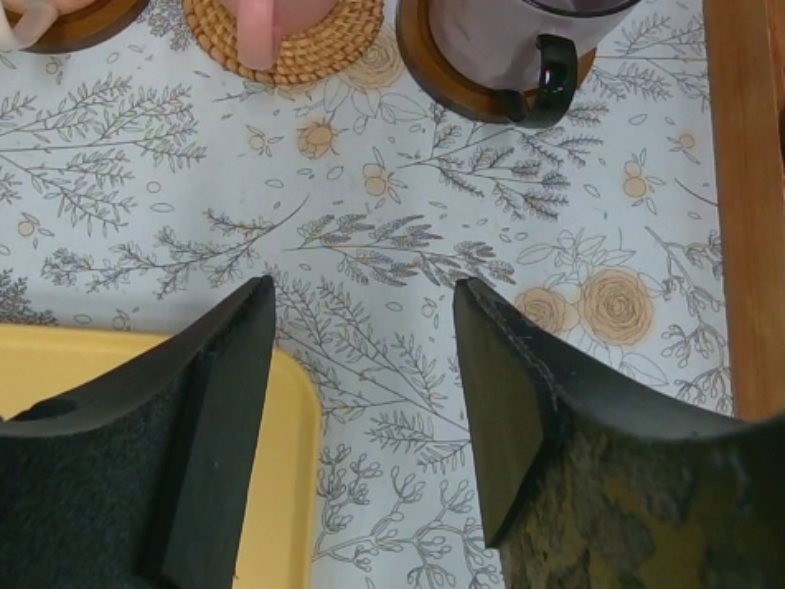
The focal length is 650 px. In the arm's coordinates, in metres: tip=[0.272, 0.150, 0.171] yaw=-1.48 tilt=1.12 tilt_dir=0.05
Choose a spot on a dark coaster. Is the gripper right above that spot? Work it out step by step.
Dark coaster: pixel (94, 23)
Going straight down, the gripper lands at: (338, 337)
Gap right in the picture ~ -0.124 m
Gap up in the picture ~ 0.151 m
Picture right, in the arm's axes = (cos(yaw), sin(yaw)) = (cos(-1.48), sin(-1.48)) = (0.091, -0.996)
Picture up, in the arm's axes = (-sin(yaw), cos(yaw)) = (0.996, 0.091)
Move = gap right * picture right + gap up * picture up = -0.124 * (0.091, -0.996) + 0.151 * (0.996, 0.091) = (0.139, 0.137) m
Goal = tip + move = (0.272, 0.150) + (0.139, 0.137) = (0.411, 0.287) m
Distance to move = sqrt(0.139**2 + 0.137**2) = 0.195 m
Lined up (within 0.02 m)? 0.195 >= 0.02, so no
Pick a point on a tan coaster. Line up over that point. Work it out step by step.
Tan coaster: pixel (322, 50)
Going straight down, the gripper lands at: (338, 337)
Gap right in the picture ~ -0.010 m
Gap up in the picture ~ 0.144 m
Picture right, in the arm's axes = (cos(yaw), sin(yaw)) = (cos(-1.48), sin(-1.48)) = (0.091, -0.996)
Picture up, in the arm's axes = (-sin(yaw), cos(yaw)) = (0.996, 0.091)
Move = gap right * picture right + gap up * picture up = -0.010 * (0.091, -0.996) + 0.144 * (0.996, 0.091) = (0.143, 0.023) m
Goal = tip + move = (0.272, 0.150) + (0.143, 0.023) = (0.415, 0.173) m
Distance to move = sqrt(0.143**2 + 0.023**2) = 0.145 m
Already lined up (within 0.02 m)? 0.145 >= 0.02, so no
